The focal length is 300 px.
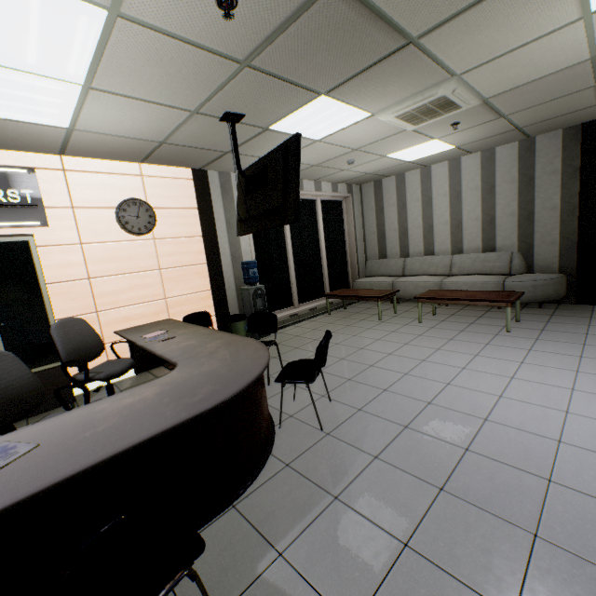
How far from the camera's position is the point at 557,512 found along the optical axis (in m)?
1.75

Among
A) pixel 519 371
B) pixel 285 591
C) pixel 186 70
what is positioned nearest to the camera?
pixel 285 591

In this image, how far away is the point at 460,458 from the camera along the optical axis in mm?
2248

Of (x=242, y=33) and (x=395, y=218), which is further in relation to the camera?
(x=395, y=218)

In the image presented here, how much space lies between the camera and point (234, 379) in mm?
2256

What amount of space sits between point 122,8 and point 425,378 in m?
4.17

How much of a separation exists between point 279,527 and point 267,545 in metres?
0.12

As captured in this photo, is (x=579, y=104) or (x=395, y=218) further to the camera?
(x=395, y=218)

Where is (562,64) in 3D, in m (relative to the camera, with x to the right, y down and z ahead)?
(2.83, -2.49, 3.18)

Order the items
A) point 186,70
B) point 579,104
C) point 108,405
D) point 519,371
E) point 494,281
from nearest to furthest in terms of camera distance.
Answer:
point 108,405 → point 186,70 → point 519,371 → point 579,104 → point 494,281

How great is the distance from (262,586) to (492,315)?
5873 mm

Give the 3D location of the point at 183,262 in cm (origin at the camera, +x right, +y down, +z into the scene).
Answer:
(-202, -63, 528)

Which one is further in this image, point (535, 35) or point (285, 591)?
point (535, 35)

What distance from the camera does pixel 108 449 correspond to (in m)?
1.56

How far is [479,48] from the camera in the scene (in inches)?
107

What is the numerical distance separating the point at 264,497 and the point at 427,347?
331 cm

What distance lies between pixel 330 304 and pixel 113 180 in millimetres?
5447

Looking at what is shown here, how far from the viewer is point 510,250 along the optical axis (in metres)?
6.42

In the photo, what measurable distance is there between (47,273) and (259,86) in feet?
11.9

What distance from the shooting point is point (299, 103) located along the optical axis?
132 inches

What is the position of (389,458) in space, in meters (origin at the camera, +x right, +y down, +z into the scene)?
(0.72, 1.26, 2.33)

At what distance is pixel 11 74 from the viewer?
2.35m

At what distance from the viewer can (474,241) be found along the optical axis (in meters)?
6.88
